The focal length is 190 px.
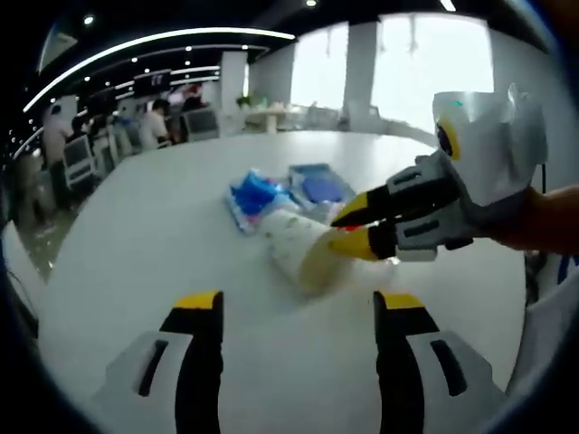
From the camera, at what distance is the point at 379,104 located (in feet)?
7.468

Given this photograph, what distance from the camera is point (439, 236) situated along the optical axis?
10.3 cm

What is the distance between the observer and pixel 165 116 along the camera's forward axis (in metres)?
1.701

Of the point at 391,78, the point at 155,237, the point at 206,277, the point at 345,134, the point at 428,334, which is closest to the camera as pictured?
the point at 428,334

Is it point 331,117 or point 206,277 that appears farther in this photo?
point 331,117

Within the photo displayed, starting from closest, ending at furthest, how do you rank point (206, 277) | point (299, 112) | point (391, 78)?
point (206, 277), point (391, 78), point (299, 112)

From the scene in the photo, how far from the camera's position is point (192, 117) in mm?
1709

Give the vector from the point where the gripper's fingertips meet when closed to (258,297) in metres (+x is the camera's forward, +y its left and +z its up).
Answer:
(0.055, 0.037, -0.037)

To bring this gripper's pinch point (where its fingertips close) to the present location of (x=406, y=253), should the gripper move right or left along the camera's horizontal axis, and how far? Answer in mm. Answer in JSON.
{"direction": "right", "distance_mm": 82}

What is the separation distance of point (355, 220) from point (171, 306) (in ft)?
0.670

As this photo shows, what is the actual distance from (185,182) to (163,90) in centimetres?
281.0

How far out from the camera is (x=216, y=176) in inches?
16.90

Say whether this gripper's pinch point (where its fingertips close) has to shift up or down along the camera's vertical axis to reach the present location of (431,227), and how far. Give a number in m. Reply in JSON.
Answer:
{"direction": "up", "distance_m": 0.039}

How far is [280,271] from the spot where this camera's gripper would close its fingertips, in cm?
9.0

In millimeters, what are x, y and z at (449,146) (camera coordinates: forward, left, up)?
(80, -87, 37)

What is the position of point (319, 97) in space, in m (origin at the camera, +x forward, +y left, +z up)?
(3.275, -0.436, 2.244)

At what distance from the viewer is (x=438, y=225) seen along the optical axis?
0.348ft

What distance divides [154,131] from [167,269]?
2185 mm

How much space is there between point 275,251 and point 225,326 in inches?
3.60

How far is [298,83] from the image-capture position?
3645mm

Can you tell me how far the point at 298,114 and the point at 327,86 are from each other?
92.2cm

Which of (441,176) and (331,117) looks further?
(331,117)

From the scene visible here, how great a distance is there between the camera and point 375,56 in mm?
1976

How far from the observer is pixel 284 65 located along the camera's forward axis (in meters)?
3.780

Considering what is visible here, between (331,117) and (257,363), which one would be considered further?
(331,117)

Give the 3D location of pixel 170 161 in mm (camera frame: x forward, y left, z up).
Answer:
(537, 435, 172)

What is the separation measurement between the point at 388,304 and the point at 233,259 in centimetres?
18.5
